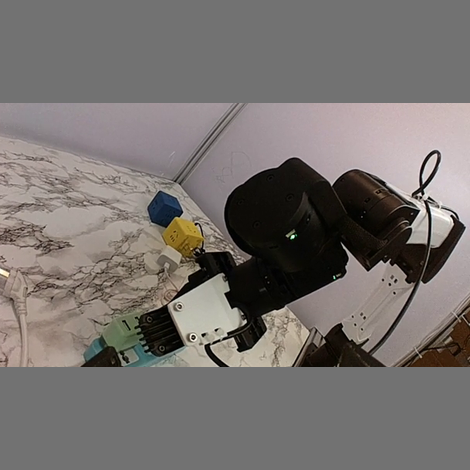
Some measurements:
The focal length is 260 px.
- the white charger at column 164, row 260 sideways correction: 12.3 cm to the left
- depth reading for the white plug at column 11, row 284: 20.9 cm
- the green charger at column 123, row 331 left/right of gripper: left
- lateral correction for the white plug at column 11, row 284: left
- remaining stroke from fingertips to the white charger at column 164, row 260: 35.4 cm
